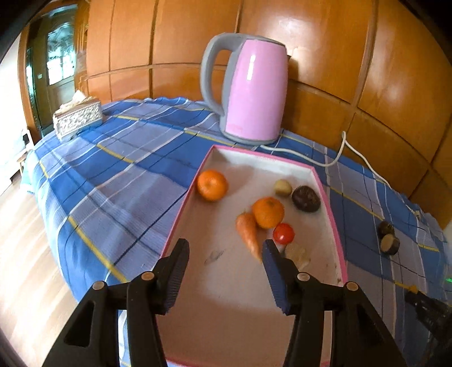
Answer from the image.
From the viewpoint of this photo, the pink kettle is 320 millimeters away.
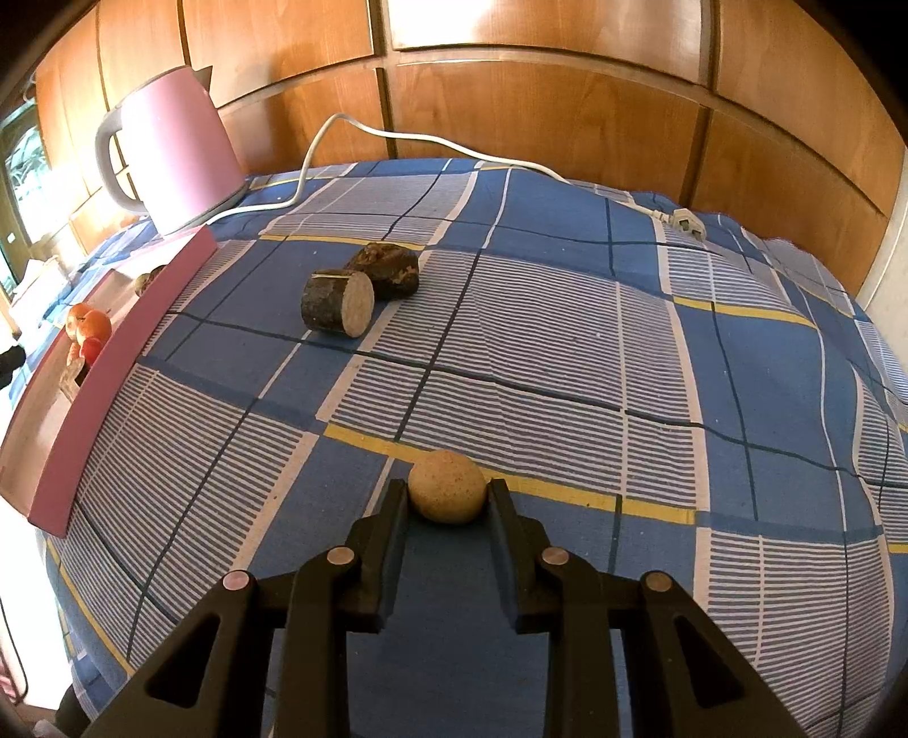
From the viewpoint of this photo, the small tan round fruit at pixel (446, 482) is 109 millimeters away.
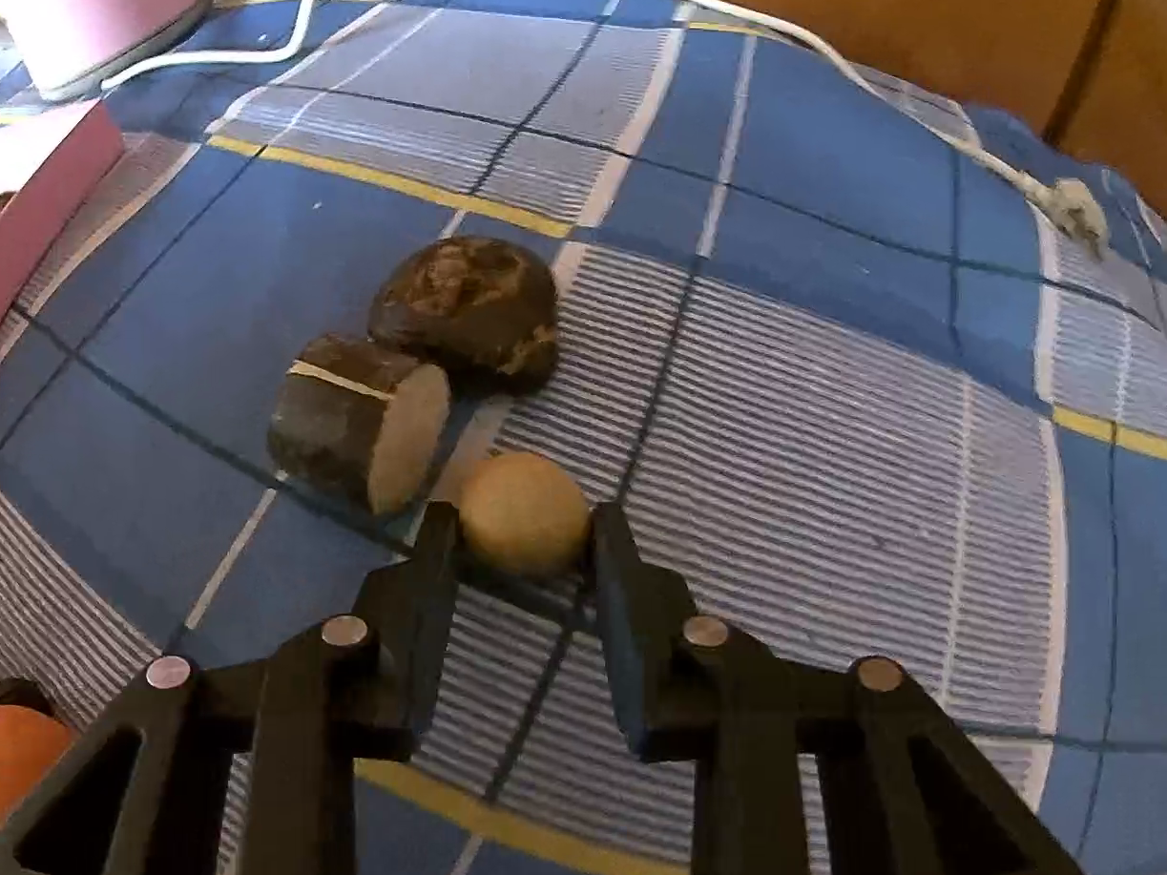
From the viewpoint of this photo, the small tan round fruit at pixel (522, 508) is 110 millimeters away.
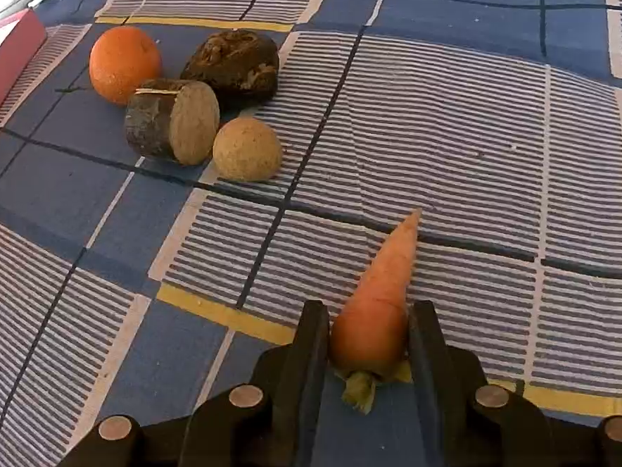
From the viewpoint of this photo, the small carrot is 114 millimeters away.
